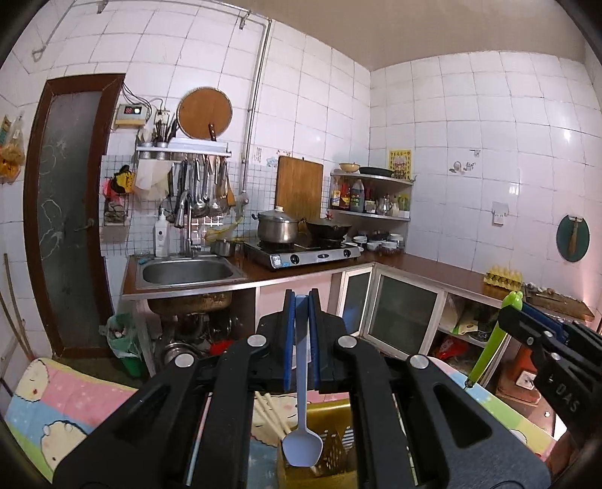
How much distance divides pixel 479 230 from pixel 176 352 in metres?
2.196

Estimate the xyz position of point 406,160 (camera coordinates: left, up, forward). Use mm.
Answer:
(-979, 730, 1912)

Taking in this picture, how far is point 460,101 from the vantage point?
1384 millimetres

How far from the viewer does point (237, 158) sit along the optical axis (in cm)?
144.6

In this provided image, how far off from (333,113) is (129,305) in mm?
2217

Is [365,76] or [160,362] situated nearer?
[160,362]

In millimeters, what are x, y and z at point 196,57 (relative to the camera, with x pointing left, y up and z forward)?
(695, 1221, 1082)

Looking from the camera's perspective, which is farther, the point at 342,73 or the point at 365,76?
the point at 365,76

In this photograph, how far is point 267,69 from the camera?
141.1 centimetres

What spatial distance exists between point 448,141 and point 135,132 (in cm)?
230.4

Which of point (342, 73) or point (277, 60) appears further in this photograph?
point (342, 73)

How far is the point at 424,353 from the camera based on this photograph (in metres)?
1.250

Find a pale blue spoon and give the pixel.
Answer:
(301,444)

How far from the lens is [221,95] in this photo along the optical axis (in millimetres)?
1249

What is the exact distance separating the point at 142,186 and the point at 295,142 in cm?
116.4

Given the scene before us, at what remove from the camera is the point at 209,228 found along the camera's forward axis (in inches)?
54.42

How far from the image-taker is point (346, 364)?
72 millimetres

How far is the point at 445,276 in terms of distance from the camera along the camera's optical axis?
1.323 metres

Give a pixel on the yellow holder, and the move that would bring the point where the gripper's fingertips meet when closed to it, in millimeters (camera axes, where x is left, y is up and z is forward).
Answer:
(331, 414), offset (-35, -164, 78)
